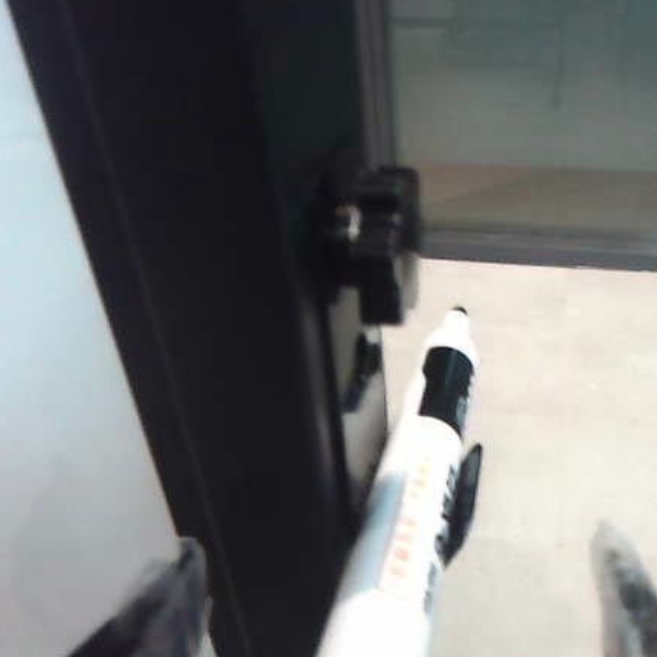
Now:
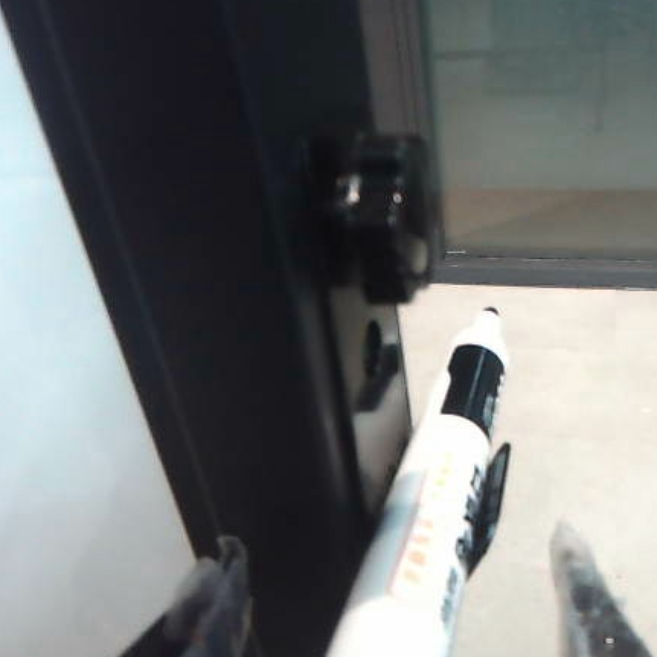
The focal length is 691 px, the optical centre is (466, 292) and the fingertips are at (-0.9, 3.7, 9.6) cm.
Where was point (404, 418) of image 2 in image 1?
[383, 417]
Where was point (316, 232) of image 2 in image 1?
[317, 257]
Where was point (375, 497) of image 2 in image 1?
[359, 494]
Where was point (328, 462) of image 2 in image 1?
[320, 463]
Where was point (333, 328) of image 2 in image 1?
[329, 341]
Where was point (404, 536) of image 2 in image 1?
[388, 534]
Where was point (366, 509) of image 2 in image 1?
[351, 506]
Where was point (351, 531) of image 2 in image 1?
[337, 525]
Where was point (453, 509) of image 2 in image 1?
[432, 508]
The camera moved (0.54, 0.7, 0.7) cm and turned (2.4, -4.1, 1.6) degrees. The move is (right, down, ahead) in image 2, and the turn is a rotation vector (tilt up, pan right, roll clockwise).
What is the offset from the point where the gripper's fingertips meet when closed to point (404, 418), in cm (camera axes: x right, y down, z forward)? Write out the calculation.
Match in image 1: (383, 417)
Lens distortion: small
Corrected for the turn = (383, 417) rotated by (-2.4, 4.1, -1.6) degrees = (436, 448)
Disparity in x = 436 - 404 = 32 px
Pixels from centre = 436 - 466 = -30 px
Depth = (focal length * move right - pixels from centre * move ahead) / disparity = (691 * 0.54 - (-30) * 0.7) / 32 = (373.14 - (-21)) / 32 = 394.14 / 32 = 12.3 cm
Right of the camera = (x - centre x) * depth / focal length = (404 - 466) * 12.3 / 691 = -1.1 cm
Down from the camera = (y - centre y) * depth / focal length = (418 - 292) * 12.3 / 691 = 2.2 cm
From the fingertips = (right, down, depth) - fingertips = (-1.1, 2.2, 12.3) - (-0.9, 3.7, 9.6) = (-0.2, -1.5, 2.7) cm
Between the fingers? no
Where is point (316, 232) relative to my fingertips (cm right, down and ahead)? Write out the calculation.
Match in image 1: (317, 257)
Lens distortion: small
Corrected for the turn = (317, 257) rotated by (-2.4, 4.1, -1.6) degrees = (368, 290)
Disparity in y = 290 - 232 = 58 px
Pixels from centre = 290 - 292 = -2 px
Depth = (focal length * move down - pixels from centre * move ahead) / disparity = (691 * 0.7 - (-2) * 0.7) / 58 = (483.7 - (-1.4)) / 58 = 485.1 / 58 = 8.4 cm
Right of the camera = (x - centre x) * depth / focal length = (316 - 466) * 8.4 / 691 = -1.8 cm
Down from the camera = (y - centre y) * depth / focal length = (232 - 292) * 8.4 / 691 = -0.7 cm
From the fingertips = (right, down, depth) - fingertips = (-1.8, -0.7, 8.4) - (-0.9, 3.7, 9.6) = (-0.9, -4.4, -1.2) cm
Between the fingers? no
